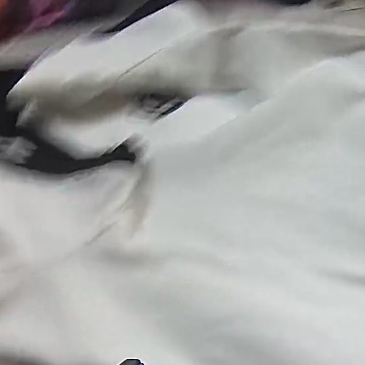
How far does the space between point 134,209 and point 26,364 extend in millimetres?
97

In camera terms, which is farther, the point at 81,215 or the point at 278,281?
the point at 81,215

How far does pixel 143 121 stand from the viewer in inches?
12.41

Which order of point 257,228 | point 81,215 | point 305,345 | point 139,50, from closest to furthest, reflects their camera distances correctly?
point 305,345
point 257,228
point 81,215
point 139,50

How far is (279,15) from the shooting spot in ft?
1.44

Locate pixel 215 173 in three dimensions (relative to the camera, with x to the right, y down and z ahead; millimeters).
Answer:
(18, -5, 263)

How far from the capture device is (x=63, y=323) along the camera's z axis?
0.688 ft

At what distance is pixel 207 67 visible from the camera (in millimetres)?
327

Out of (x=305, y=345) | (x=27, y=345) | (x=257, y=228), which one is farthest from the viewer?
(x=257, y=228)

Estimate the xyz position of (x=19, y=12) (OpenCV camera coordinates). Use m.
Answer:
(-0.185, -0.193, 0.501)

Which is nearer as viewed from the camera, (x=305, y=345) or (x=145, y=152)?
(x=305, y=345)

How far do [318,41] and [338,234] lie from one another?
16.5 centimetres

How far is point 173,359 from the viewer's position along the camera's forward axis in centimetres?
18.7

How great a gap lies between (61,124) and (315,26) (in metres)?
0.19

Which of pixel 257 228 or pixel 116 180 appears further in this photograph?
pixel 116 180

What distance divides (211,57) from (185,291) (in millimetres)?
177

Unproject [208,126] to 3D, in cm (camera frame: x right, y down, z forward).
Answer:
(1.5, -3.4, 30.0)

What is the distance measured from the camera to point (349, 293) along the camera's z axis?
19.7 cm

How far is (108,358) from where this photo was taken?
192 millimetres

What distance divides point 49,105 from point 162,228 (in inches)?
5.83

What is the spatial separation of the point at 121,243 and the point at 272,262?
0.08m

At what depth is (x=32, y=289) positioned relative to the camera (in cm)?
22.9

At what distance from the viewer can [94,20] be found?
1.626 feet
